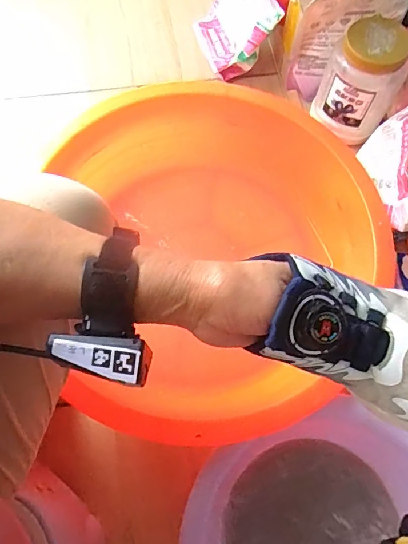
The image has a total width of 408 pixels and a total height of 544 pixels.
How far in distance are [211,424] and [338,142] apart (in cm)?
50.9

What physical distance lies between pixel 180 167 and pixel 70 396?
1.452 feet

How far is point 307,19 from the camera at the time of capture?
621mm

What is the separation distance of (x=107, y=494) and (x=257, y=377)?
266mm

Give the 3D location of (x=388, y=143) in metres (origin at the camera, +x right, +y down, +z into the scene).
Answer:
(0.280, -0.195, 0.625)

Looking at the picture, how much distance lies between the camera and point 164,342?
23.51 inches

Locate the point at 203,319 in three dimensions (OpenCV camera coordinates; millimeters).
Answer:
(-1, 32, 278)

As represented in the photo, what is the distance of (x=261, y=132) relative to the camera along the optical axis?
710 mm

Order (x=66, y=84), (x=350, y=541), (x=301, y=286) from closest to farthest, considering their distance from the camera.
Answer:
1. (x=301, y=286)
2. (x=350, y=541)
3. (x=66, y=84)

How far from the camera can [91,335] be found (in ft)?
0.931

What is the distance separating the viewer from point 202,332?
0.291 metres

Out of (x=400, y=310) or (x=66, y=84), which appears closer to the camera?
(x=400, y=310)

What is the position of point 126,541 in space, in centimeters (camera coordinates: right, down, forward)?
(-10.4, 36.1, 55.0)

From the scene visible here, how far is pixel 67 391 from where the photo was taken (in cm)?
47.3

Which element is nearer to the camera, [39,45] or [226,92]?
[226,92]

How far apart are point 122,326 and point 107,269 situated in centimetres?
4.2

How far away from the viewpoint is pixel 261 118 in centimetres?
69.6

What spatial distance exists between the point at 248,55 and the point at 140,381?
704 mm

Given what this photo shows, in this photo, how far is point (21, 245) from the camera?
267 millimetres

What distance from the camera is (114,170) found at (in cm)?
70.3

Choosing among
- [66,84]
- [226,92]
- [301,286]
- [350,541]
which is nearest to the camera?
[301,286]

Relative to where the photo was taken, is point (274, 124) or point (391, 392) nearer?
point (391, 392)

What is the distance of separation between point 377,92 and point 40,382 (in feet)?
1.979
